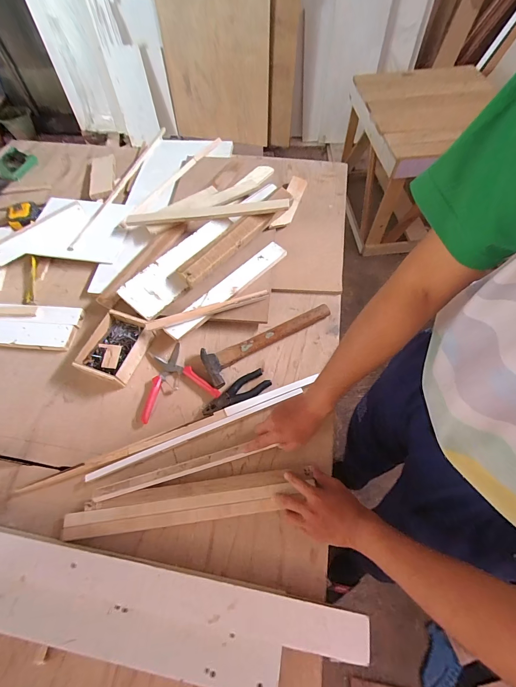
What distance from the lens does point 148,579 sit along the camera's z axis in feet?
1.466

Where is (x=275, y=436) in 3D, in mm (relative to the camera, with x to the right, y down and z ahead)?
(30, 158, 510)

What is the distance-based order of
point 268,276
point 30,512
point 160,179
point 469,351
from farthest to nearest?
point 160,179
point 268,276
point 30,512
point 469,351

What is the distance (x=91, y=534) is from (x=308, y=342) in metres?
0.535

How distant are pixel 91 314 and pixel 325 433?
0.581 metres

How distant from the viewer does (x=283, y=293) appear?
2.407 feet

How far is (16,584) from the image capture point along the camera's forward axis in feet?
1.496

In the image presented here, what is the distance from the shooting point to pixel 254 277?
70.9 centimetres

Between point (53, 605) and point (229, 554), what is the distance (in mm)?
264

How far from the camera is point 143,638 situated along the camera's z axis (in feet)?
1.389

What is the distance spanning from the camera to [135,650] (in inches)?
16.58

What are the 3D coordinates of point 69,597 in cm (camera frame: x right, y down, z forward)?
(-28.0, 37.8, 44.7)

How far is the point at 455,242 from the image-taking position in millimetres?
291

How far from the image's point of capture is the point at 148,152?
3.198 feet

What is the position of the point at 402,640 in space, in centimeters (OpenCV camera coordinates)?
(45.7, 93.9, 95.3)

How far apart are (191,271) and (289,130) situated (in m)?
2.137

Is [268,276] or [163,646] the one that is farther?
[268,276]

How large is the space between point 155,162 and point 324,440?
0.999 metres

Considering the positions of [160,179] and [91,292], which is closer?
[91,292]

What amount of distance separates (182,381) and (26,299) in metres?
0.468

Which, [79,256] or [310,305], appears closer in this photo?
[310,305]

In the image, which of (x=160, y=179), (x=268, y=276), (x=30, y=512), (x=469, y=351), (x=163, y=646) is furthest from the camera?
(x=160, y=179)

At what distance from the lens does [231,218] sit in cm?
75.8
